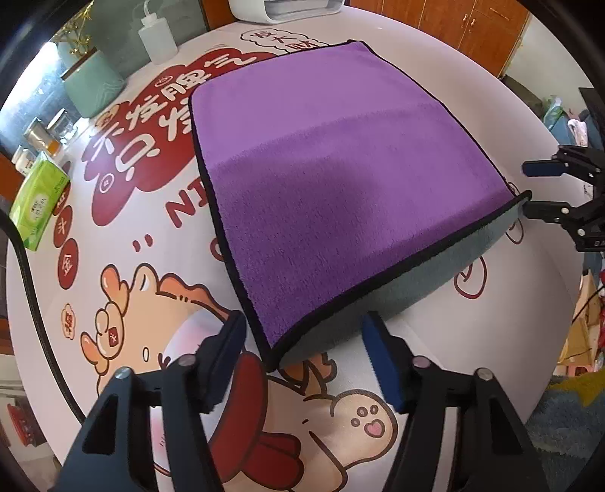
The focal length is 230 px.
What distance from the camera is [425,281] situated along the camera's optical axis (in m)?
0.141

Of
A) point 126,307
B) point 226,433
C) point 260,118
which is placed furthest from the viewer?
point 260,118

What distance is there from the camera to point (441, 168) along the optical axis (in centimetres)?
17.9

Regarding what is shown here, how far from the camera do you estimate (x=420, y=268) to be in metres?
0.132

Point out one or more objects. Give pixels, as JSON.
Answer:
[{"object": "green tissue box", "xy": [38, 201]}]

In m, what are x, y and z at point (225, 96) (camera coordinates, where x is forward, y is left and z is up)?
(0.213, 0.087, 0.185)

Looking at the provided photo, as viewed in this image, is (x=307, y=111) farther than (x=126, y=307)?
Yes

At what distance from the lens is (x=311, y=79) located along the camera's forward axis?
8.60 inches

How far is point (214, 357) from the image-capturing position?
7.0 cm

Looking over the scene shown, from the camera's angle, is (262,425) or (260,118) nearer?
(262,425)

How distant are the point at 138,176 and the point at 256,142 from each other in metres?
0.134

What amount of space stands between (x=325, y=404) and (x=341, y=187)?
0.158 metres

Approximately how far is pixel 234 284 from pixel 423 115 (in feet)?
0.855

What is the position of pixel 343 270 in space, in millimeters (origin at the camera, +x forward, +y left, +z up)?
(154, -28, -9)

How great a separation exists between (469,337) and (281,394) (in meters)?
0.149

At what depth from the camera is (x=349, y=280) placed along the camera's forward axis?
0.152 metres

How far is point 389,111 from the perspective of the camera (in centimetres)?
20.1

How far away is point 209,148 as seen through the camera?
0.188 m
